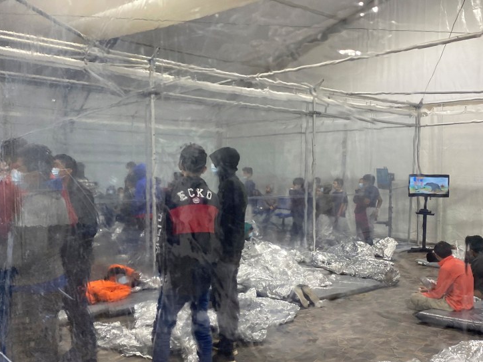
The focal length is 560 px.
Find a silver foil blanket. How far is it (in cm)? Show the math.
Pixel: (182, 331)
Edges: (97, 341), (297, 311)
Apparent size = √((297 - 97)² + (341 - 311)²) = 202 px
Actual size ≈ 131.5 cm
Distance = focal length · actual size / apparent size = 560 · 131.5 / 202 = 364.6 cm
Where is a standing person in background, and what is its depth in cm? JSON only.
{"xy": [36, 277], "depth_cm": 308.8}
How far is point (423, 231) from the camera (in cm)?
237.9
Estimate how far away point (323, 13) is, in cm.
238.5
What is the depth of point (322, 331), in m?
3.350
